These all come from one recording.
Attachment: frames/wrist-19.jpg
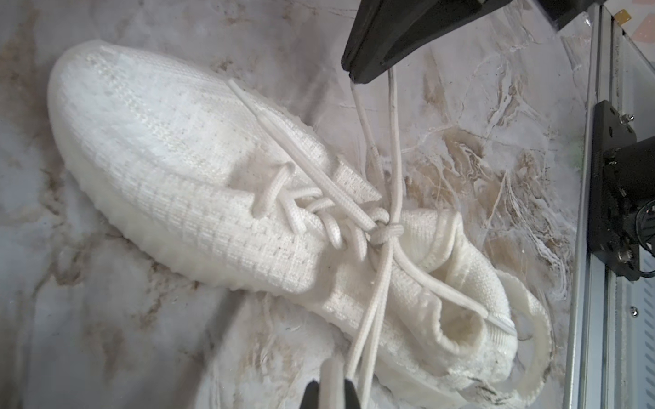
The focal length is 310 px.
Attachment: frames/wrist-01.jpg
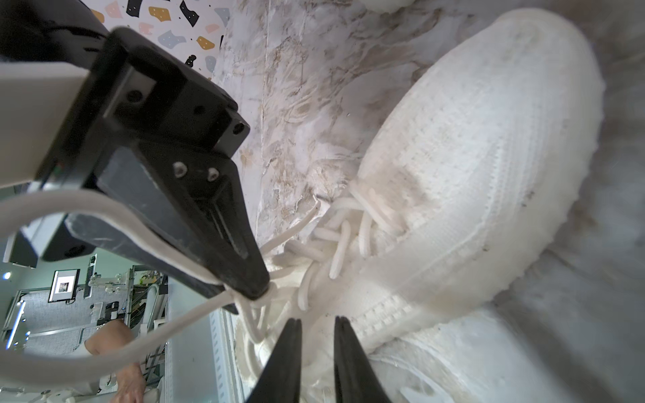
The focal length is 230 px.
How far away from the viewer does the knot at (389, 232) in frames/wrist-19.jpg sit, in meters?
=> 0.115m
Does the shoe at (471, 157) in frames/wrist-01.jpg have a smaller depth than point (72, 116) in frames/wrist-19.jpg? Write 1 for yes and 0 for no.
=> 1
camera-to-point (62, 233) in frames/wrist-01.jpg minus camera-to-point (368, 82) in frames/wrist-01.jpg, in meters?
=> -0.088m
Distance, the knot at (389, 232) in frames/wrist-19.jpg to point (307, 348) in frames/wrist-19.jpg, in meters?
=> 0.078m
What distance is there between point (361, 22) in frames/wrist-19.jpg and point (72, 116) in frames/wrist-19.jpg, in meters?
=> 0.119m
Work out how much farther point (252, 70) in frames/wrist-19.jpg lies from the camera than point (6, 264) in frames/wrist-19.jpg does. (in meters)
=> 0.071m
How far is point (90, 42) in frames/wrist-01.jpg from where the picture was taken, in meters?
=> 0.114m
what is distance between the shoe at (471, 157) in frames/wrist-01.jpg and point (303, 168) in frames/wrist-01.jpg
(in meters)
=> 0.168m
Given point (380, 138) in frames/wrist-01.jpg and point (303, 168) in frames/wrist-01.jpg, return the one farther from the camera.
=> point (303, 168) in frames/wrist-01.jpg
